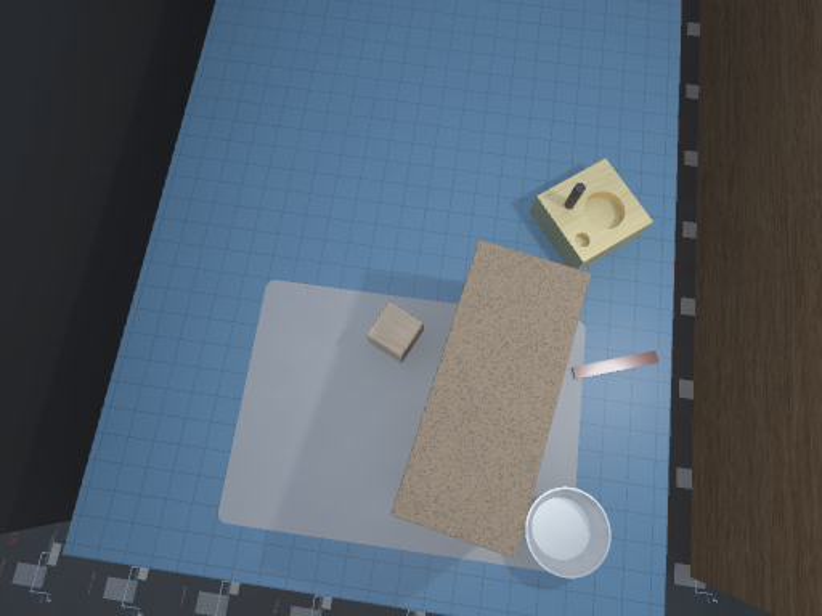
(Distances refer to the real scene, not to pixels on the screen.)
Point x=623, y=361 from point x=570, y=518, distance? 17.1 cm
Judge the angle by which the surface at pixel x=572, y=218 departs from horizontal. 0 deg
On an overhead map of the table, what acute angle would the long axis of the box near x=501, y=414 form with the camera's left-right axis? 72 deg
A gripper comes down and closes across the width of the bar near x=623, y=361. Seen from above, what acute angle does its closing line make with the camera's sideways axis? 79 deg
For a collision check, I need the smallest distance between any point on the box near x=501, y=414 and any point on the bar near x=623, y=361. 3.3 cm
